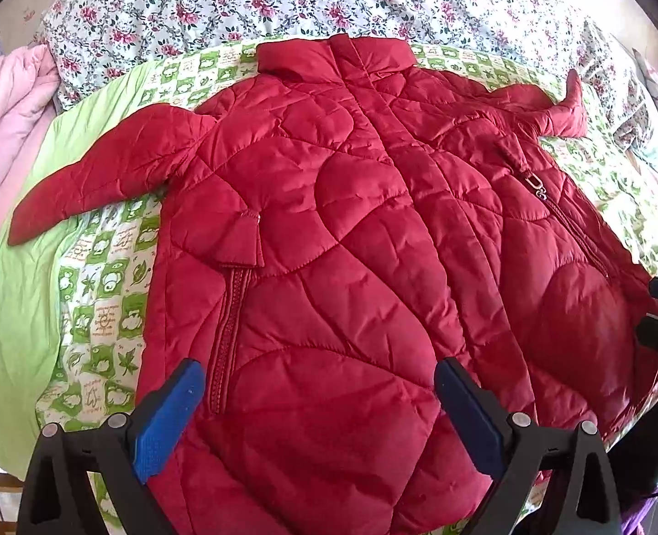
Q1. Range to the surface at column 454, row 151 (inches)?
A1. 11.0 inches

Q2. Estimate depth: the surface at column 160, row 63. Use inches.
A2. 14.8 inches

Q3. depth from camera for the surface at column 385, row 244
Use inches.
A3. 8.5 inches

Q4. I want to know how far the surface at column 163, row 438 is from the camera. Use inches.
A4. 2.6 inches

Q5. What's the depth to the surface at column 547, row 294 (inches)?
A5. 7.2 inches

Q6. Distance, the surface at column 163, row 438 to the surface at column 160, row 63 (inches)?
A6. 24.6 inches

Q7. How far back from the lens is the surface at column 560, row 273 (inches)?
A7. 7.5 inches

